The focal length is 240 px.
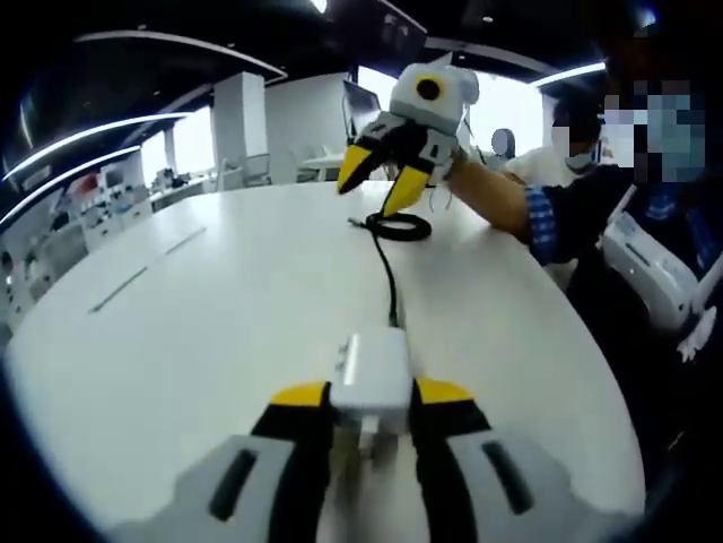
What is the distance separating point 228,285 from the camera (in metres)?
0.223

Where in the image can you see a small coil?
[402,226]

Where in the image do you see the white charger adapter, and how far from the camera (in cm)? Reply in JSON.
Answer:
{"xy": [371, 371], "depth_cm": 9.4}

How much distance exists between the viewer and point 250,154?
3544 mm

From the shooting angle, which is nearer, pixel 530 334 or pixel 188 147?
pixel 530 334

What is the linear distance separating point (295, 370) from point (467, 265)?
0.667ft

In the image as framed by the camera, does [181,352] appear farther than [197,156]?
No

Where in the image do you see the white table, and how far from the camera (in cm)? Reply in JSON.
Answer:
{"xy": [215, 306], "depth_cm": 19.3}

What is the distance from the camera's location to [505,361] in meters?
0.132

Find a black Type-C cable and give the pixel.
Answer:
(388, 272)

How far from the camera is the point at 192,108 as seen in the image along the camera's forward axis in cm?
364.8

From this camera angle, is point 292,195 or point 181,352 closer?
point 181,352

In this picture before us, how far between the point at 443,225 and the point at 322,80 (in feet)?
17.156

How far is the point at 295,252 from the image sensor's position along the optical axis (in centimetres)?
28.6

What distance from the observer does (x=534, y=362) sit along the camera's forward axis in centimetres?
12.6

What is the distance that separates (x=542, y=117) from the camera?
10.316ft

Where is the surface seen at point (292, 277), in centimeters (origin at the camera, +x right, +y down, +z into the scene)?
(-7.5, 0.7, 23.4)

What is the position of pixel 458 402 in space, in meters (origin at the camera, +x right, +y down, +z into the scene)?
(0.037, 0.052, 0.080)

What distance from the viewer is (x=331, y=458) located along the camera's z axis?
0.287ft

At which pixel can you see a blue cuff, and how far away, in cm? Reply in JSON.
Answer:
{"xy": [540, 217], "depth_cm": 28.5}

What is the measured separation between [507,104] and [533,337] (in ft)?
17.609

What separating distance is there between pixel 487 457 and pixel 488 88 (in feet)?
17.777
